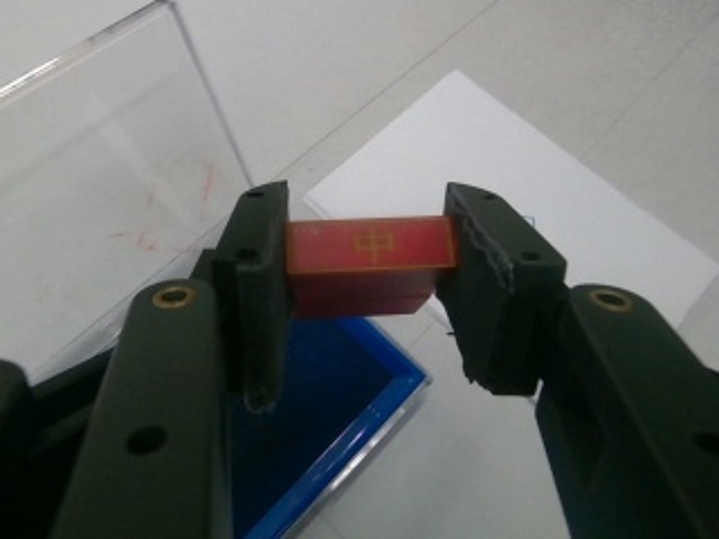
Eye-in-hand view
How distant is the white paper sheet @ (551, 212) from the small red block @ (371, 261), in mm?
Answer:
151 mm.
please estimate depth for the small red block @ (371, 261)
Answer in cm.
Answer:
9.7 cm.
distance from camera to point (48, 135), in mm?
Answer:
206 mm.
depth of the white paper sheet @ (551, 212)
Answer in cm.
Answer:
22.1 cm.
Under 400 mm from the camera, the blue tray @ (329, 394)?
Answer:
Yes.
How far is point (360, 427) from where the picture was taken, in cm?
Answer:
16.1 cm.
